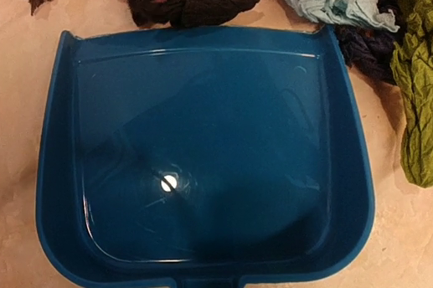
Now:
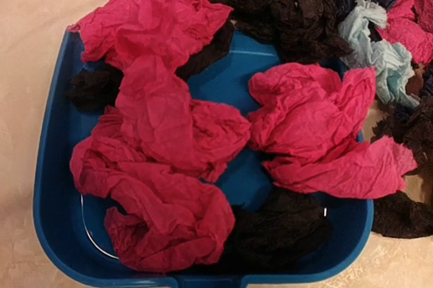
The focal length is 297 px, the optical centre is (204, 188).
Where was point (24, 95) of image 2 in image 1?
[7, 81]
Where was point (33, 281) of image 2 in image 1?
[24, 249]
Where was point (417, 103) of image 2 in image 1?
moved
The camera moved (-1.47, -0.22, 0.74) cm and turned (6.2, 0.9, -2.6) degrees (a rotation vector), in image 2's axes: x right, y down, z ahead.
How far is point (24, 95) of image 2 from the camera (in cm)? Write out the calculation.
Same point in image 1: (7, 81)
Lens distortion: too large to triangulate
Estimated depth: about 11.7 cm
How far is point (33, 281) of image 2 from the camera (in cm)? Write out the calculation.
Same point in image 1: (24, 249)
Lens distortion: too large to triangulate
Estimated depth: about 10.6 cm
